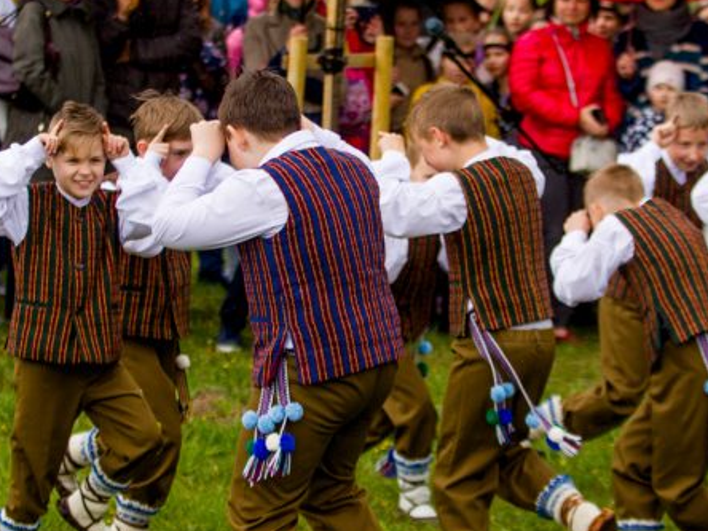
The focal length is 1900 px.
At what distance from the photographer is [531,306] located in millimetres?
7135

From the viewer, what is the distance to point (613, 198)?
7.53 m

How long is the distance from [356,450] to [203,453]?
9.34 feet

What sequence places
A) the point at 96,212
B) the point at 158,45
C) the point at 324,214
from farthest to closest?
the point at 158,45 > the point at 96,212 > the point at 324,214

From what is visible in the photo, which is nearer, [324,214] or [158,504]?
[324,214]

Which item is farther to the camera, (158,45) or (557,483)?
(158,45)

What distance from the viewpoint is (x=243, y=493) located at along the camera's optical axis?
19.7 ft

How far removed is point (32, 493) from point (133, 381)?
0.58 metres

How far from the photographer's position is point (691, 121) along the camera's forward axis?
854 cm

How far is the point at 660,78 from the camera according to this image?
11.9 metres

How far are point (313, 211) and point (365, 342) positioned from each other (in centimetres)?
44

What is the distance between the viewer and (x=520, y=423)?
286 inches

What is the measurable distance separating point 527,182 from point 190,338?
464 cm

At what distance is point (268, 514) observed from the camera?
5.99m

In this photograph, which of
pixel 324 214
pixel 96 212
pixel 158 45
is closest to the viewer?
pixel 324 214

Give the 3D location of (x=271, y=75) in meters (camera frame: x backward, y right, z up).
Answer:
(-6.14, -0.27, 0.61)

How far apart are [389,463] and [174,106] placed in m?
2.57

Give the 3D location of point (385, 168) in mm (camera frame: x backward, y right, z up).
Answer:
(-6940, 114, 355)

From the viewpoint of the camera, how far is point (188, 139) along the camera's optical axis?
7.12 metres

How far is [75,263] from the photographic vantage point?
6.85 m

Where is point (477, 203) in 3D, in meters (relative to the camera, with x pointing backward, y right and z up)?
(-6.99, 0.45, 0.23)

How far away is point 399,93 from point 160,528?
4.72 m

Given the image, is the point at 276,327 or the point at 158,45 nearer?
the point at 276,327
